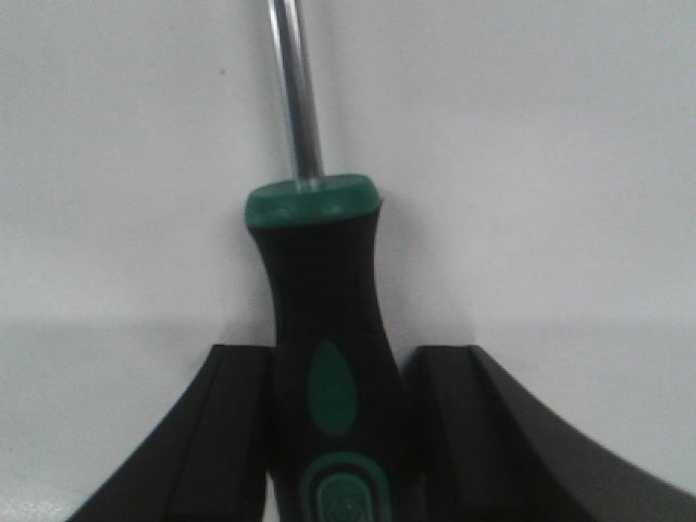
depth from camera for the spot at <599, 84>
Roughly is fine. Answer in a sentence.
Its depth is about 116 mm.
Which is the closer of the two, the spot at <523, 238> or the spot at <286, 239>? Answer in a sentence.
The spot at <286, 239> is nearer.
If I'm looking through this camera, how far away is the spot at <663, 370>? Roughly is fine. Tell me briefly.
About 125 mm from the camera.
Is distance camera to the spot at <45, 92> smaller than 70 mm?
no
How far is the spot at <157, 372> from me, looking through this camera? Roughly is fine. Tell me briefly.
Estimated at 118 mm.
what depth is the spot at <620, 187> at
Roughly is fine. Answer in a sentence.
It's roughly 119 mm from the lens.
